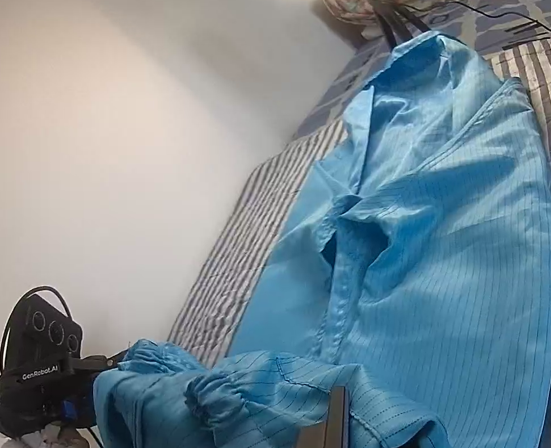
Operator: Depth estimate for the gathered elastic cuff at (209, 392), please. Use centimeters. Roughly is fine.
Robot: roughly 12 centimeters
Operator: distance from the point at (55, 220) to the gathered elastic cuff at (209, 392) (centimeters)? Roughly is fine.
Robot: roughly 49 centimeters
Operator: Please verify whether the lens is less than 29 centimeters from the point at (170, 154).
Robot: no
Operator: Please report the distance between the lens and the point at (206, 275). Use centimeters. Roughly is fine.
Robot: roughly 57 centimeters
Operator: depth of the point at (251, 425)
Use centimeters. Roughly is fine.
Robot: roughly 11 centimeters
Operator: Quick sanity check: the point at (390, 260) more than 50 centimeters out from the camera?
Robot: no
